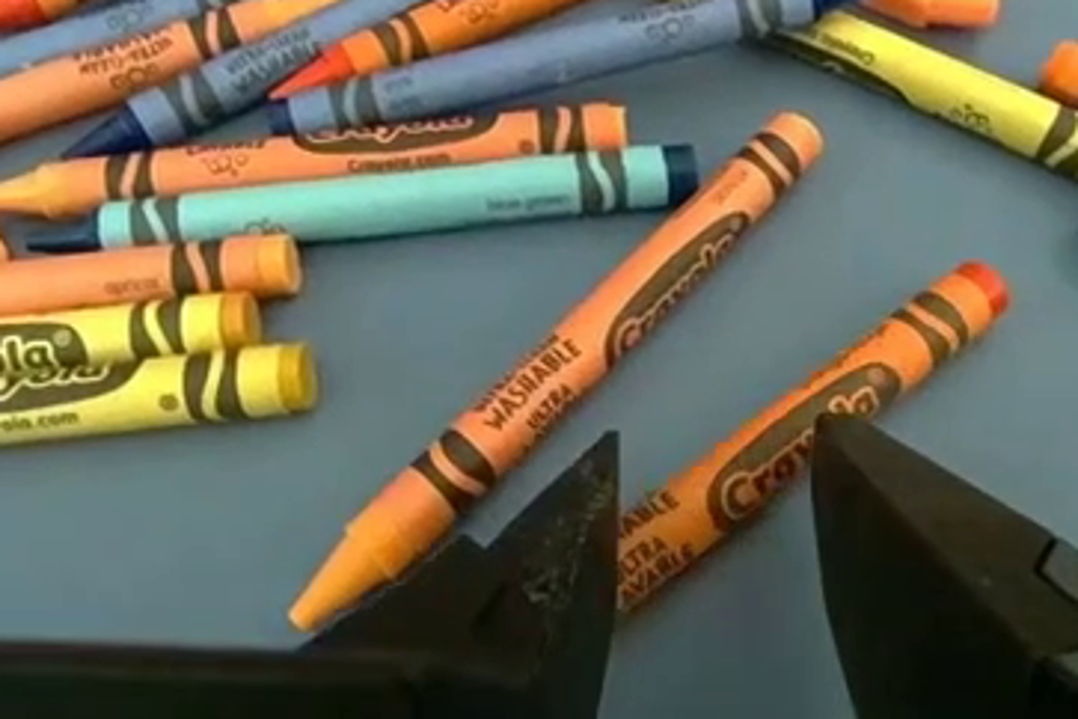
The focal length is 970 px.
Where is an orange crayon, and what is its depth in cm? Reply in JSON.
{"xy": [473, 453], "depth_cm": 11.1}
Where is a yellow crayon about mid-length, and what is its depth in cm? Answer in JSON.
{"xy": [176, 390], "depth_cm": 11.5}
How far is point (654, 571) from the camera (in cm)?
10.7
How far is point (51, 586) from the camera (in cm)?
10.7
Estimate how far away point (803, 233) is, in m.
0.134
